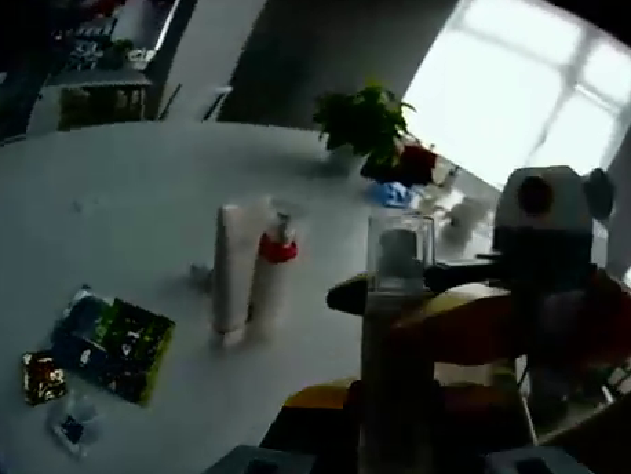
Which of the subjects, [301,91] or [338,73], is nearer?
[338,73]

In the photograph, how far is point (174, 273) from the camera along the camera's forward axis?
15.38 inches

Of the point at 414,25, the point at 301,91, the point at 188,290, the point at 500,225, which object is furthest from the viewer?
the point at 301,91

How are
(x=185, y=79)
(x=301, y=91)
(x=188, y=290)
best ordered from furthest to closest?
(x=301, y=91) → (x=185, y=79) → (x=188, y=290)

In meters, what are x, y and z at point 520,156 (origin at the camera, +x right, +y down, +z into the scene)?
(1.492, -0.649, 1.740)

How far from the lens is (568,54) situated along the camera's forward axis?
4.209ft

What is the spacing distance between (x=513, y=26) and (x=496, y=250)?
2614mm

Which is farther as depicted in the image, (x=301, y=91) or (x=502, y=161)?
(x=301, y=91)

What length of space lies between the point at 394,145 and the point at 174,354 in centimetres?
94.9

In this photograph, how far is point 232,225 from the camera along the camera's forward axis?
0.783ft

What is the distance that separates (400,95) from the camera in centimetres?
219.7

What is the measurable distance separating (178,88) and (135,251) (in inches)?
34.28

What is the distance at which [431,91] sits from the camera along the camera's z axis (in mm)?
2074

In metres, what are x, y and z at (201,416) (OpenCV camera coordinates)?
(-0.125, 0.171, 0.236)

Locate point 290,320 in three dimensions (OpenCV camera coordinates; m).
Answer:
(-0.038, 0.113, 0.390)

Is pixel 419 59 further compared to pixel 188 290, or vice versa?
pixel 419 59

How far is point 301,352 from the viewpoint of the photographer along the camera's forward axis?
0.348 m

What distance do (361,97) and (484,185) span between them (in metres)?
1.454

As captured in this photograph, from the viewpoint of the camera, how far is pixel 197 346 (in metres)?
0.307

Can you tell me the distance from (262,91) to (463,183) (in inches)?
88.76

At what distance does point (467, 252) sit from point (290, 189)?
56.8cm

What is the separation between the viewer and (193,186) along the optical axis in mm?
626

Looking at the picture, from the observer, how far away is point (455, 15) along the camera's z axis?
1785 mm
